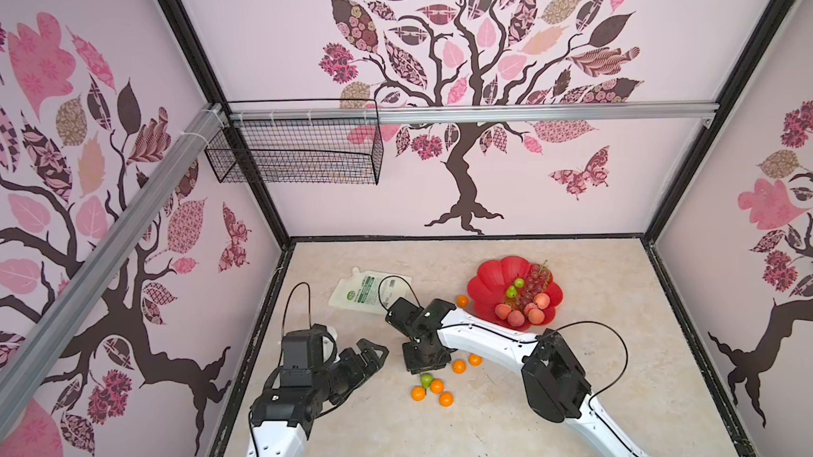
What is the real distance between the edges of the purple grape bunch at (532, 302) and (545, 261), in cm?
12.7
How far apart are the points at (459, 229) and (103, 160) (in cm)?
85.7
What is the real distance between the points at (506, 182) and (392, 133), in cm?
35.7
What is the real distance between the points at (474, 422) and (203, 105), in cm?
94.1
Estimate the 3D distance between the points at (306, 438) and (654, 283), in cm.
100.2
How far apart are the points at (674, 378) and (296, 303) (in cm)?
100.0
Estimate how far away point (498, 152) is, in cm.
106.0
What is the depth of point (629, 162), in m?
1.101
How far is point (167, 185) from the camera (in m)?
0.720
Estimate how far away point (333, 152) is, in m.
0.813
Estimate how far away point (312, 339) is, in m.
0.620
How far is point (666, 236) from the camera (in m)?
1.226
